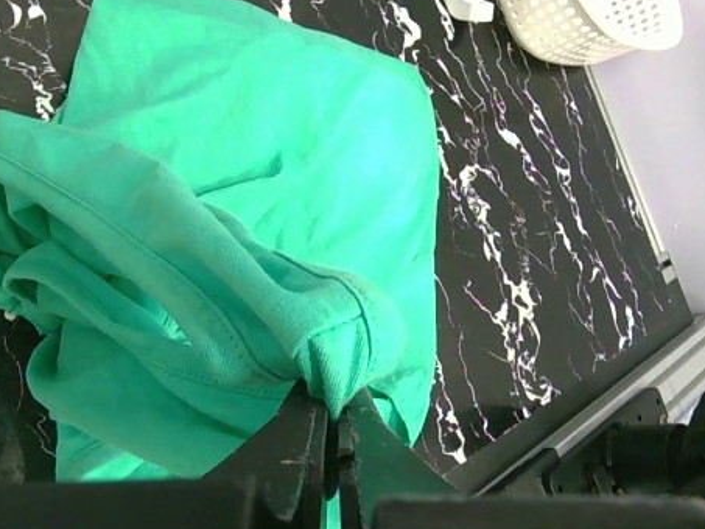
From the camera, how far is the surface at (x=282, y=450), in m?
Somewhere near 0.091 meters.
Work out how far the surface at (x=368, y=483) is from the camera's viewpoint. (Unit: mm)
Close to 77 millimeters.
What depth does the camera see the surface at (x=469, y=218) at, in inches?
That's 20.4 inches.
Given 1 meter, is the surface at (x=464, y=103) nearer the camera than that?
yes
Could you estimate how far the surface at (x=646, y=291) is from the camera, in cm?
Roughly 65.4 centimeters.
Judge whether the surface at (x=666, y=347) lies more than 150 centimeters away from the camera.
no
